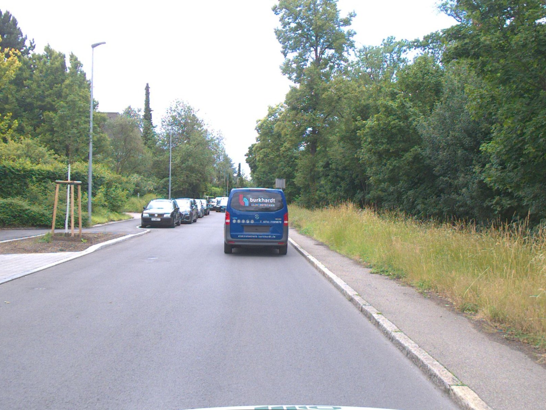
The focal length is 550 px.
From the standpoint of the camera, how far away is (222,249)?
17.5 metres

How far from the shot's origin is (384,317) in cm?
698

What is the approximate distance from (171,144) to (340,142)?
28.3 meters

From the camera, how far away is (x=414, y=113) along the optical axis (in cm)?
2935

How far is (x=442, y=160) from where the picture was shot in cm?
2618

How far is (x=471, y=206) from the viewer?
24916 mm

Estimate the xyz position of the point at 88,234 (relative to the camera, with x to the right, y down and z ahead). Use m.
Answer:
(-7.03, 1.06, 20.97)

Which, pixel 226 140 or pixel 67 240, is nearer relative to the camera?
pixel 67 240

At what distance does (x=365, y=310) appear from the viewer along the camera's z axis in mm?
7811

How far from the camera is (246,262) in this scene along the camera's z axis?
14.0 metres

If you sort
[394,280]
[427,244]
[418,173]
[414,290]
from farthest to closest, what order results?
1. [418,173]
2. [427,244]
3. [394,280]
4. [414,290]

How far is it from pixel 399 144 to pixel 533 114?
45.1ft

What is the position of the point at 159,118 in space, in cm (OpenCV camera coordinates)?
(-1459, -1060, 7091)

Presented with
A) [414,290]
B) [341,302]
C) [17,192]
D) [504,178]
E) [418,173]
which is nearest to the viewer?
[341,302]

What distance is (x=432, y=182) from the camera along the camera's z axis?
1185 inches

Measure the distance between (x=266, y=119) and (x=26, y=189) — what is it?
182 ft

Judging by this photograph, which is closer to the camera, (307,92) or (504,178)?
(504,178)

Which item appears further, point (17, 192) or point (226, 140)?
point (226, 140)

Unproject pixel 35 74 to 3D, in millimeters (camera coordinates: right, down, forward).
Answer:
(-18871, -9862, 43599)

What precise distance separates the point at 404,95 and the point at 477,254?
24.5 metres

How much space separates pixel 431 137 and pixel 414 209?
924 cm

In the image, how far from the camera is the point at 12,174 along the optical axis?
23.9 metres

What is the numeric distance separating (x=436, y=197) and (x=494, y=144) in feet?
36.0
